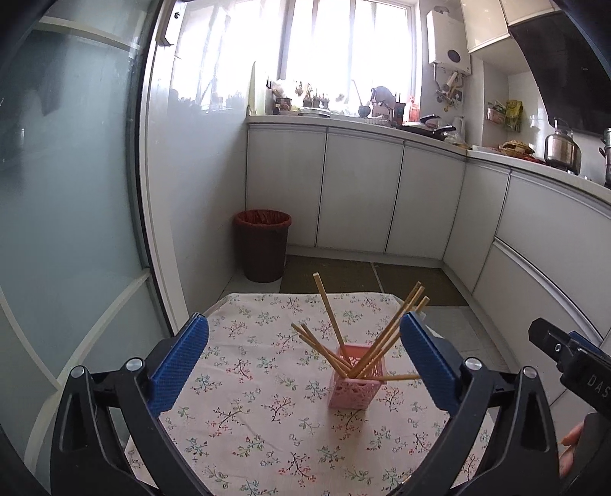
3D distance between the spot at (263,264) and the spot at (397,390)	0.832 meters
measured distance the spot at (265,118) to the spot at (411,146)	0.759 meters
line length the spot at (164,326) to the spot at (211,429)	0.221 meters
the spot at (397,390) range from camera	0.364 meters
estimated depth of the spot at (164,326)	0.387 meters
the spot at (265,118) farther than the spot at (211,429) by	0.753 meters
